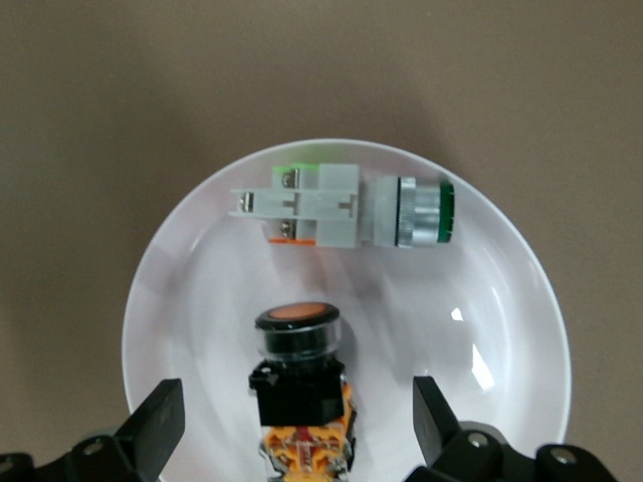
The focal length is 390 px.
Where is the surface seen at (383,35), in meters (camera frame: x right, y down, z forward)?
(0.026, -0.091, 0.170)

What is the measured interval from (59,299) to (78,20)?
145 mm

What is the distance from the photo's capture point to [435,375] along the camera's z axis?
0.167m

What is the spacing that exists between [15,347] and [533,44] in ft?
0.961

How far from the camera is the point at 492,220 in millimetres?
147

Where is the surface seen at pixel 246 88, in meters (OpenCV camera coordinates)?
(-0.036, -0.072, 0.182)

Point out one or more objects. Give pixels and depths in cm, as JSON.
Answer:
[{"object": "white-and-green component", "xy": [342, 206], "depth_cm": 13.9}, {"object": "orange switch", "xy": [298, 382], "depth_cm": 14.8}, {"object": "white plate", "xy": [482, 331], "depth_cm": 16.1}]

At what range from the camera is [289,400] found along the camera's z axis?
0.149 metres

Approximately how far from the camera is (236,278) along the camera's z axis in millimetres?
182

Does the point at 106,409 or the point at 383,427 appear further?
the point at 106,409

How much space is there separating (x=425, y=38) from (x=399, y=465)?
18.6cm

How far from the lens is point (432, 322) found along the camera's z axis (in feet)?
0.546

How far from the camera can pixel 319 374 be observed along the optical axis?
151 mm

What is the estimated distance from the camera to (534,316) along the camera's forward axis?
0.149 metres

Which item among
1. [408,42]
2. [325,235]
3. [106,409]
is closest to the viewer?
[325,235]

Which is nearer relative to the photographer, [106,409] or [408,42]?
[408,42]

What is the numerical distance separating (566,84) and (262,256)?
0.482ft

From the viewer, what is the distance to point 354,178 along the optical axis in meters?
0.138
